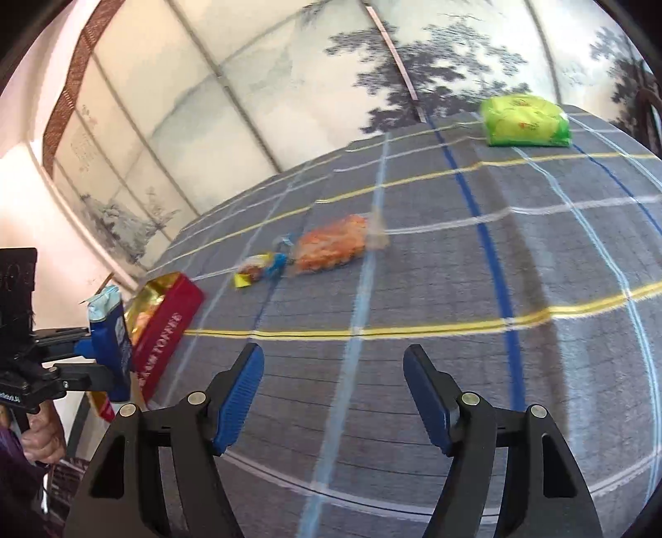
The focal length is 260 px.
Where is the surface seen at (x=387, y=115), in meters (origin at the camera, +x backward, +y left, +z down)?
(-0.577, -0.150, -0.451)

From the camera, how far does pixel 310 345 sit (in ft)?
0.608

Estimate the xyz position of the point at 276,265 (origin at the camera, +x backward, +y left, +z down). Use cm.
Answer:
(-26.3, 5.8, -1.6)

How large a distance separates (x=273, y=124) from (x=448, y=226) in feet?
2.268

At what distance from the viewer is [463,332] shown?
0.448 ft

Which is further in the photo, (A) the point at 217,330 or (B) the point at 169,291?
(B) the point at 169,291

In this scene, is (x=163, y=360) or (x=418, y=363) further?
(x=163, y=360)

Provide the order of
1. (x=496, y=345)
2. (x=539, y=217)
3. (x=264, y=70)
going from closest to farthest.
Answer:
(x=496, y=345), (x=539, y=217), (x=264, y=70)

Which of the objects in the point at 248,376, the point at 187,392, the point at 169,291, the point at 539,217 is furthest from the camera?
the point at 169,291

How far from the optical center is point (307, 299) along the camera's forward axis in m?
0.223

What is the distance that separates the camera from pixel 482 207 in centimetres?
20.0

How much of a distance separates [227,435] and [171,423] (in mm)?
19

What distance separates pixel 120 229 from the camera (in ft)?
4.150

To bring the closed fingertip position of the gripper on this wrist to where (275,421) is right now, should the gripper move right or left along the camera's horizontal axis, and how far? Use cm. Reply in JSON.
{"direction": "left", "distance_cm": 3.9}

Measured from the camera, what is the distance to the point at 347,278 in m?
0.219

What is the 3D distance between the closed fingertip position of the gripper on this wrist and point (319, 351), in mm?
52

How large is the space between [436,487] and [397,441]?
0.035m

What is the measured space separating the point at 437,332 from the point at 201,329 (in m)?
0.257

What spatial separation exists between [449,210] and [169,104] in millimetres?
996

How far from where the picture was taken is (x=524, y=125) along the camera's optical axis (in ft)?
0.698

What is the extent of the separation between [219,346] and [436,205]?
26.0 centimetres

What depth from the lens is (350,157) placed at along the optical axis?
46.1cm

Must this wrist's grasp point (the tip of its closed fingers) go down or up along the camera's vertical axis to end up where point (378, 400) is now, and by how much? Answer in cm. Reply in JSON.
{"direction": "down", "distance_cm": 3.2}

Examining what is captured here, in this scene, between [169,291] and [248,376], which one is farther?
[169,291]

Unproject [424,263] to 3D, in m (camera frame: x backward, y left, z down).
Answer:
(-0.189, -0.072, -0.014)

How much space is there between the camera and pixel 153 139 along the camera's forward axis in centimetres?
73.6

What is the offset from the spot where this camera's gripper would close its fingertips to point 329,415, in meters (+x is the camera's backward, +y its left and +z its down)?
(-0.010, 0.002, 0.045)
